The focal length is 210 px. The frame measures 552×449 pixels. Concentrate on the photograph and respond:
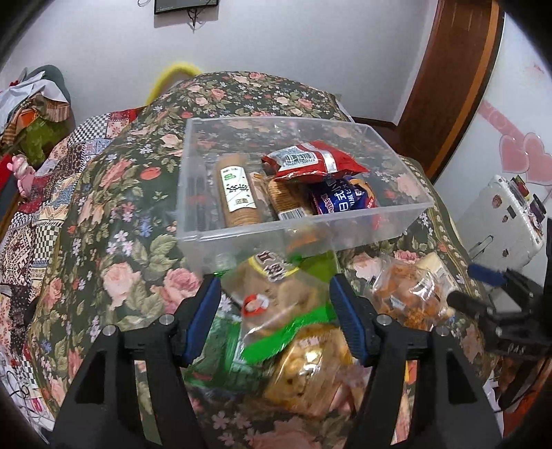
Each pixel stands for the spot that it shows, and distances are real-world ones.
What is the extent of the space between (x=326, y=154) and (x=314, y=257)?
0.324 ft

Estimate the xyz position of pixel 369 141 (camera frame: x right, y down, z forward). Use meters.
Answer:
(0.134, -0.118, 0.270)

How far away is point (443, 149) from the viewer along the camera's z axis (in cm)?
93.1

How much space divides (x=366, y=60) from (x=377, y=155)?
1.775m

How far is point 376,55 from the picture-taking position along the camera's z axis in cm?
125.4

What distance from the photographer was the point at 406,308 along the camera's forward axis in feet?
0.489

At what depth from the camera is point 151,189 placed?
0.228 metres

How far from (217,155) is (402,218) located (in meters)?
0.232

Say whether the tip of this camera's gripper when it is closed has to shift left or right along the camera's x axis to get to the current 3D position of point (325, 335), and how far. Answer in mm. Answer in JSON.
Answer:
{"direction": "right", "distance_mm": 36}

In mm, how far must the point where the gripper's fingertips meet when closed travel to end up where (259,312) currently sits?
25

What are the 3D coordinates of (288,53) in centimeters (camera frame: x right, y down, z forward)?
(8.7, -121.9, 116.4)

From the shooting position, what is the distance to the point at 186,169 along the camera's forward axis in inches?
6.23

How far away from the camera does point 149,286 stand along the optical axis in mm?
167

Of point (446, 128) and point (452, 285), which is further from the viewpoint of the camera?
point (446, 128)

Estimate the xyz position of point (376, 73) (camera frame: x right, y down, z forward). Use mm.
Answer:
(904, -1359, 1418)

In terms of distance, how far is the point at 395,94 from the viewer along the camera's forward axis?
1.645 metres

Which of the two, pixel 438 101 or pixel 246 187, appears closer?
pixel 246 187

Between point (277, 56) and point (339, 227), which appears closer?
point (339, 227)

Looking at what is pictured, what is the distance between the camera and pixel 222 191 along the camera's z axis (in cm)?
20.5

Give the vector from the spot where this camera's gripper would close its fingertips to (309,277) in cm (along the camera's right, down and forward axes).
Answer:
(2.2, 0.1, 0.7)

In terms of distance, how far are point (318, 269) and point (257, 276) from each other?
68 millimetres

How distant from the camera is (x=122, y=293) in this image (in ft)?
0.495

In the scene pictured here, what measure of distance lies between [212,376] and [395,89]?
2.418 meters

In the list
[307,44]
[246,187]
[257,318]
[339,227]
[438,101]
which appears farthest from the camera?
[438,101]

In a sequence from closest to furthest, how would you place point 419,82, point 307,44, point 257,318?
point 257,318 → point 307,44 → point 419,82

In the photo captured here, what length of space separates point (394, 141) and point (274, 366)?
89.41 inches

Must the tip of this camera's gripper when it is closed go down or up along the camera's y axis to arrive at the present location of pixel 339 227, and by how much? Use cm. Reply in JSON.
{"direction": "up", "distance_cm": 3.1}
